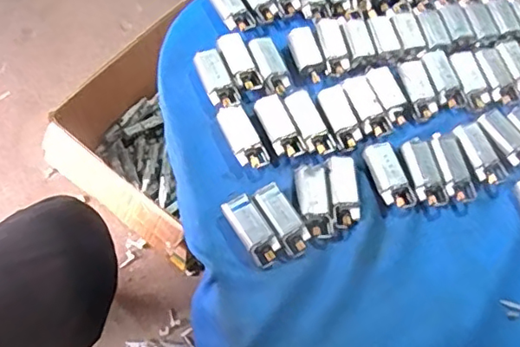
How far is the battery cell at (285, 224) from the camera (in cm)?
36.3
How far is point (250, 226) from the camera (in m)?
0.35
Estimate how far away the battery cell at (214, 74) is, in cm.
40.6
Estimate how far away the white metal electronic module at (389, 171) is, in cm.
38.0
